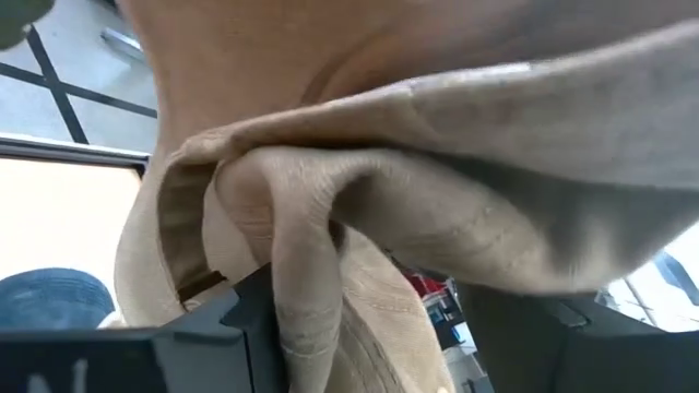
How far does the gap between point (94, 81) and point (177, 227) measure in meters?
2.534

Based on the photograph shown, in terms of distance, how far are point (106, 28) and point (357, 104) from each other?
3102 millimetres

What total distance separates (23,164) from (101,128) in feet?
5.682

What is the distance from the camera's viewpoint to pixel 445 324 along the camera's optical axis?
4.294 metres

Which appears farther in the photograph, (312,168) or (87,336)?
(312,168)

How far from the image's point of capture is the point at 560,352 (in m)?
0.060

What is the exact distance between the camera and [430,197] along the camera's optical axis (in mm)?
65

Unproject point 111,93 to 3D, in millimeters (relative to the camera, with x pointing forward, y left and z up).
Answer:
(2124, 1459, 646)

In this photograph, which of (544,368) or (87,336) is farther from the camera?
(544,368)

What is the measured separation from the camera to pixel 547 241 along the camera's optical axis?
6.8 centimetres

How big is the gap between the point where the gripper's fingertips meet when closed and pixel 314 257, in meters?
0.046

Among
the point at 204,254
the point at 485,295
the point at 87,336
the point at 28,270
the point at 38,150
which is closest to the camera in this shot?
the point at 87,336

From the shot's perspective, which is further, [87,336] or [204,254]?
[204,254]

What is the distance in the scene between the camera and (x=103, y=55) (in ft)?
7.351

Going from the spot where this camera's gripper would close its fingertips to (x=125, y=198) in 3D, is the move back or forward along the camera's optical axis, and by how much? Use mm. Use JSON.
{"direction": "forward", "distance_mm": 484}

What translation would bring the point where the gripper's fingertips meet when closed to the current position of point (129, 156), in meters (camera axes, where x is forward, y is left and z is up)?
(0.523, 0.413, 0.097)

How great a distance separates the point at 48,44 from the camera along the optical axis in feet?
6.179

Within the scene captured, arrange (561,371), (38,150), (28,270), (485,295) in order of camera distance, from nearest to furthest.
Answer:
(561,371) → (485,295) → (28,270) → (38,150)

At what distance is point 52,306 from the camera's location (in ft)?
1.227

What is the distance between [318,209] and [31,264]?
20.34 inches

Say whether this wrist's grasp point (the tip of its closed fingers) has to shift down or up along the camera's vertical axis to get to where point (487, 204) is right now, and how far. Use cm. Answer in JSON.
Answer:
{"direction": "up", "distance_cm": 1.8}

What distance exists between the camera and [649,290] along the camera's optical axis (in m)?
3.720

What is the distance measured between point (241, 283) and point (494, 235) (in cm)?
5.3

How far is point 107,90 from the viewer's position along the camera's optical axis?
6.896ft

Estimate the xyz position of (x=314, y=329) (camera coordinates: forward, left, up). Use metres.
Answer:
(0.073, 0.008, -0.027)

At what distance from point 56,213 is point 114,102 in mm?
2029

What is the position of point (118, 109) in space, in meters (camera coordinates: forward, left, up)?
(2.099, 1.402, 0.540)
